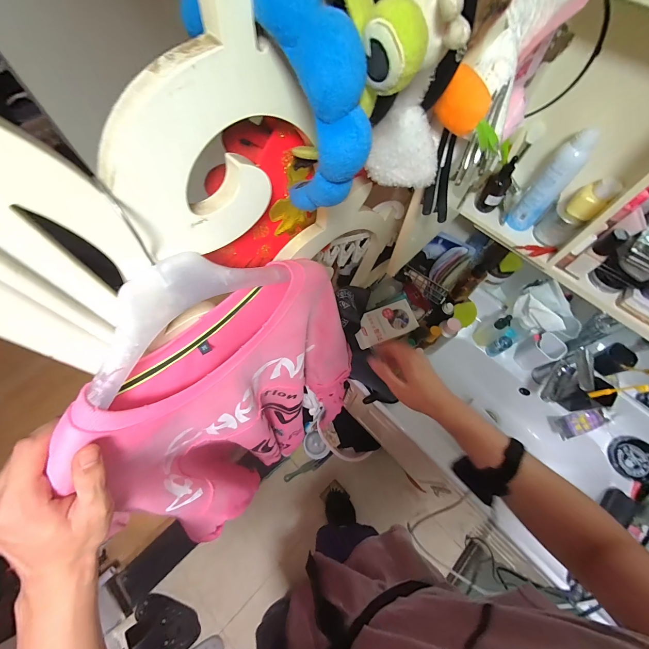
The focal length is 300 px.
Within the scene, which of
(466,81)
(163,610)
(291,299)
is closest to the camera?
(466,81)

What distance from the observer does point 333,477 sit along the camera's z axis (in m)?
1.47

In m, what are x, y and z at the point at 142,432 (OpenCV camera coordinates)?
(-0.175, 0.104, 0.288)

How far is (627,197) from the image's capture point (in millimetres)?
461

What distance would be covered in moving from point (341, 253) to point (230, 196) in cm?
36.0

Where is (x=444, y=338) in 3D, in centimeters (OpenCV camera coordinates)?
(31.2, 3.6, 77.9)

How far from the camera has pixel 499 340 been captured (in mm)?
857

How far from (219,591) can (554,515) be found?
1.43m

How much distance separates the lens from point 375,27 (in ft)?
0.53

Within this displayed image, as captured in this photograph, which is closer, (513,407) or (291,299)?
(291,299)

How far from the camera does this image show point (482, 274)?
772mm

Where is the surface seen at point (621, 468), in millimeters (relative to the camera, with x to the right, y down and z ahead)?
(784, 379, 790)

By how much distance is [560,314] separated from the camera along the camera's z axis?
31.00 inches

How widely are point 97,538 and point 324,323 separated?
0.38 meters

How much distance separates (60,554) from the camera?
0.24 m

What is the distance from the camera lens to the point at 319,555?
57.3 cm

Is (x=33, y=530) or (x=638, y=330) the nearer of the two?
(x=33, y=530)

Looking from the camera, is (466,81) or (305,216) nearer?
(466,81)

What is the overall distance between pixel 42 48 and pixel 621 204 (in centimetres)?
140.5

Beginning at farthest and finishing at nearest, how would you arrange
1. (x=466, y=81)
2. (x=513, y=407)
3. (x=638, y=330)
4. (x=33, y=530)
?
(x=513, y=407) > (x=638, y=330) > (x=466, y=81) > (x=33, y=530)

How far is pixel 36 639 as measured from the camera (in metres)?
0.23

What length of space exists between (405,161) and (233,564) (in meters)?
1.65

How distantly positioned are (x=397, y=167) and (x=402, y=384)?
304 mm
